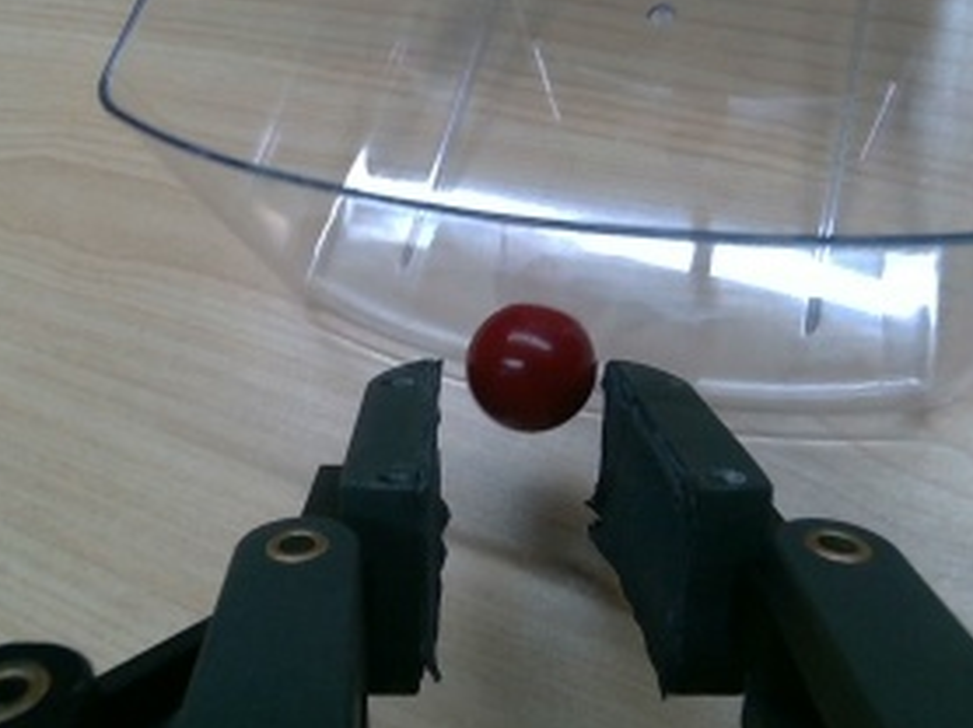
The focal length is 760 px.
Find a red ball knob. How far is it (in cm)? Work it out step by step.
Pixel: (530, 365)
Edges: (467, 369), (596, 369)
Span in the image = 596 − 467 = 129 px
Physical span ≈ 1.5 cm
Distance = focal length × physical span ÷ span in the image = 760 × 1.5 ÷ 129 = 8.8 cm
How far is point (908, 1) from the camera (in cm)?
16.3
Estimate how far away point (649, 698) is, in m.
0.11
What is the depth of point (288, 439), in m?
0.14
